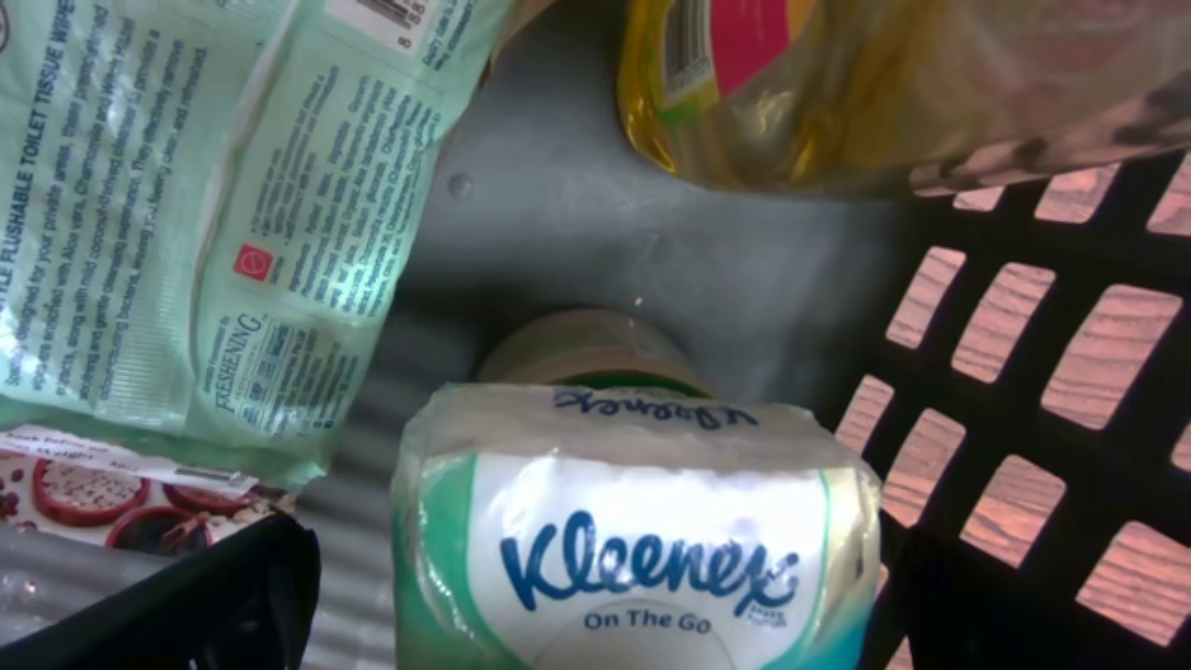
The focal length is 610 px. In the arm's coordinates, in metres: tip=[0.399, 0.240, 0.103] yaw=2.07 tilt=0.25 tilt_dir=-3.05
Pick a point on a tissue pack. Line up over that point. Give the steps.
Tissue pack: at (633, 540)
Spot straight below the gripper: (566, 390)
Gap right in the image: about 0.001 m
Gap up in the image: about 0.021 m (as if seen from straight overhead; perspective puts the point's pixel below the landing spot)
Image right, in the arm's axes = (cos(yaw), sin(yaw)) = (cos(2.07), sin(2.07)) = (-0.479, 0.878)
Image up, in the arm's axes = (-sin(yaw), cos(yaw)) = (-0.878, -0.479)
Move = gap right * image right + gap up * image up = 0.001 * (-0.479, 0.878) + 0.021 * (-0.878, -0.479) = (-0.019, -0.009) m
Goal = tip + move = (0.399, 0.240) + (-0.019, -0.009) = (0.380, 0.231) m
Distance to move = sqrt((-0.019)^2 + (-0.009)^2) = 0.021 m
Lined up before the move (within 0.02 m)? 0.021 >= 0.02, so no
